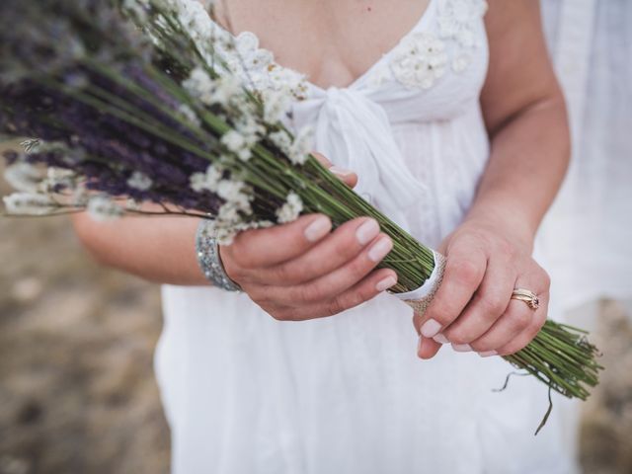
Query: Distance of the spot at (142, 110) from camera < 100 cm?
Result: yes
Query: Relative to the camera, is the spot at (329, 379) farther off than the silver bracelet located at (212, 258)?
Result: yes
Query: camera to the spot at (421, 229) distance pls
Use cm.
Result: 85.5 cm
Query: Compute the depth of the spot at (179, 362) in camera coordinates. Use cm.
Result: 98.7 cm
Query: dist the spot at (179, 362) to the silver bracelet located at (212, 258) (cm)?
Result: 31.8 cm
